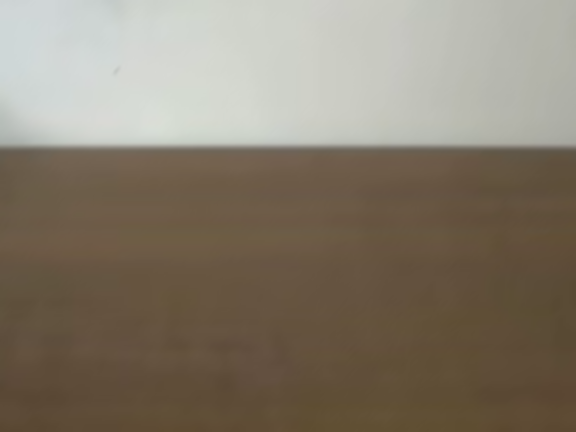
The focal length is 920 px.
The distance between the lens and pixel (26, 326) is forty-four centimetres.
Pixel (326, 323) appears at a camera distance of forty-four centimetres.
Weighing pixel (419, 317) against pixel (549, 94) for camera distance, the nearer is pixel (419, 317).
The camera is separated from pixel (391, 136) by sixty-four centimetres.
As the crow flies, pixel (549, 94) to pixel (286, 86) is eighteen centimetres.
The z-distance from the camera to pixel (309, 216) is fifty-five centimetres.
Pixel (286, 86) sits sixty-two centimetres from the camera.
